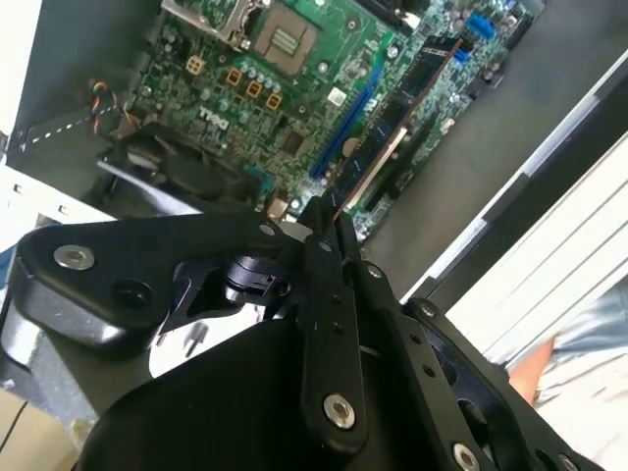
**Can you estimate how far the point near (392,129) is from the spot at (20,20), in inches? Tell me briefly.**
Best guess: 6.8 inches.

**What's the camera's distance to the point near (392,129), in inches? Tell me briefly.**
5.6 inches.

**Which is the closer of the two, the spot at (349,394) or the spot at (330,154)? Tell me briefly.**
Going with the spot at (349,394).

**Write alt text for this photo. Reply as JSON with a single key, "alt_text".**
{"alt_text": "A black gripper reaching into an open computer case, with its tips at a circuit board module above a green motherboard."}

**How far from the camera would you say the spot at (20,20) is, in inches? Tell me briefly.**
Looks like 6.8 inches.

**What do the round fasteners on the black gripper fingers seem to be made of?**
Silver-coloured metal

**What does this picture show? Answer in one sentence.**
A black mechanical gripper reaches into an open computer case, its fingertips at one end of a long, thin circuit board over a green motherboard.

